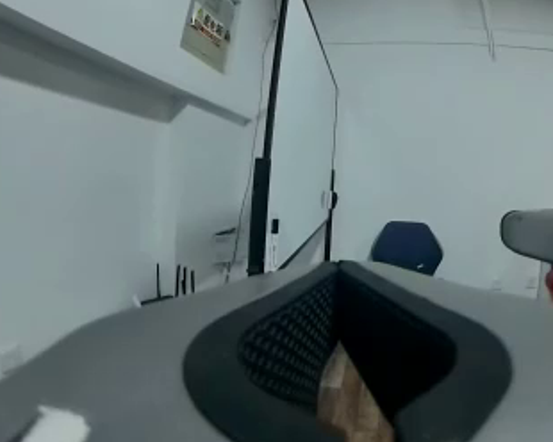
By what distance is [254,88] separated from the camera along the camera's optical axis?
1.863 meters

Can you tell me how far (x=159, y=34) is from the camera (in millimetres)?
982

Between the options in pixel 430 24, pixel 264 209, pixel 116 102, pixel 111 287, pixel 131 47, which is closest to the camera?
pixel 264 209

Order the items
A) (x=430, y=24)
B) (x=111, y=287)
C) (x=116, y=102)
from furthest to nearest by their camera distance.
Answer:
1. (x=430, y=24)
2. (x=111, y=287)
3. (x=116, y=102)

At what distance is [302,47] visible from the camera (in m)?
0.774

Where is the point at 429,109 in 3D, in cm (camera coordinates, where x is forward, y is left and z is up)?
(155.8, -105.8, 74.0)

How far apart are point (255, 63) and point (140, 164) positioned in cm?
116.0

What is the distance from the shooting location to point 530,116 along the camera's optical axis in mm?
1294

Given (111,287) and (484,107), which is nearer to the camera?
(111,287)

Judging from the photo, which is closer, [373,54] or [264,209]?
[264,209]

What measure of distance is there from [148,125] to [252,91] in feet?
2.851

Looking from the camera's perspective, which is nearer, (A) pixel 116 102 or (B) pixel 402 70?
(A) pixel 116 102

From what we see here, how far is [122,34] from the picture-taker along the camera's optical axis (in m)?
0.822

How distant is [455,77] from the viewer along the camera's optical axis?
1440 millimetres

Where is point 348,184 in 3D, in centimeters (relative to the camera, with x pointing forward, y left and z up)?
(184.1, -50.0, 24.4)

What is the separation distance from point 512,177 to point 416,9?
4.945 feet

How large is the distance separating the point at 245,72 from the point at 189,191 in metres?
0.916

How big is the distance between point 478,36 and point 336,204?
5.563 feet

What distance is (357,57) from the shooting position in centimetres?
165.9

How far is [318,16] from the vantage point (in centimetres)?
169.6

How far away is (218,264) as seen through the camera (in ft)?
6.185

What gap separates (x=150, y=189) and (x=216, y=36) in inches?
37.74

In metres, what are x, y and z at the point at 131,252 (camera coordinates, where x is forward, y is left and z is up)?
(1.334, 0.702, -0.176)
